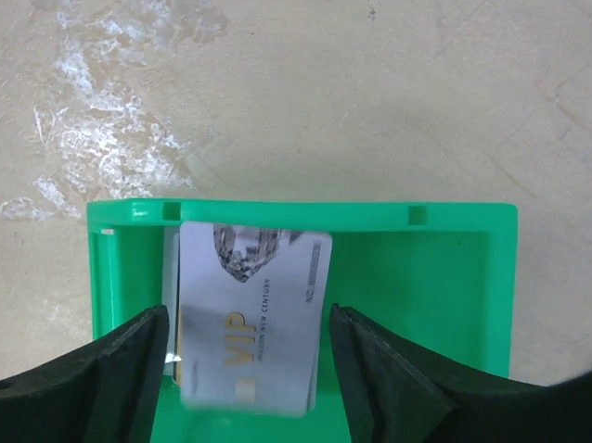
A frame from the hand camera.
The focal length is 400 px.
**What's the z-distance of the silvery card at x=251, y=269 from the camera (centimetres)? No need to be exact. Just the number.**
14

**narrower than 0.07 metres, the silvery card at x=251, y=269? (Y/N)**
Y

